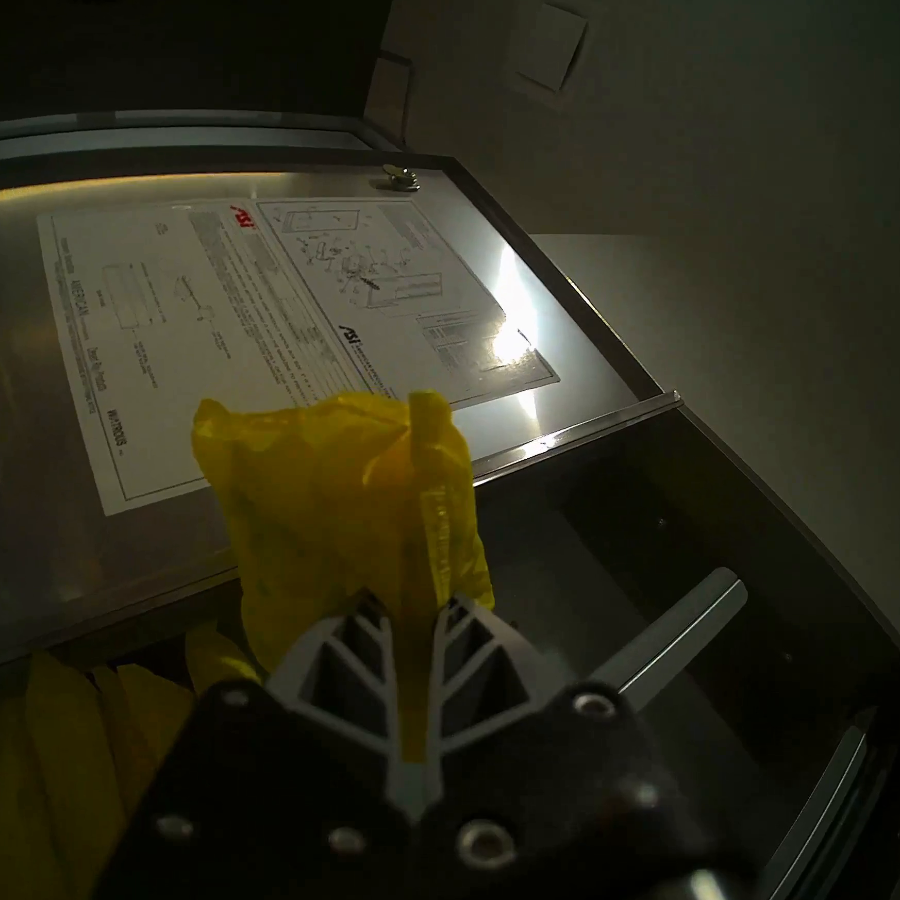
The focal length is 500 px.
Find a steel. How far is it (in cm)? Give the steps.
Location: (684, 631)
Opposite edges: (656, 619), (694, 658)
Size in the image = sqrt((694 - 656)^2 + (658 - 619)^2) = 54 px
True size ≈ 2.6 cm
Distance = focal length * true size / size in the image = 500 * 2.6 / 54 = 24.1 cm
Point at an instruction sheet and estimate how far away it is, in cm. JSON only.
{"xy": [248, 304], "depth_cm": 27.6}
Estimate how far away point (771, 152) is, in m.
1.036
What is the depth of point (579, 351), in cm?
35.8
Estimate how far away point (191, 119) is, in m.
1.378
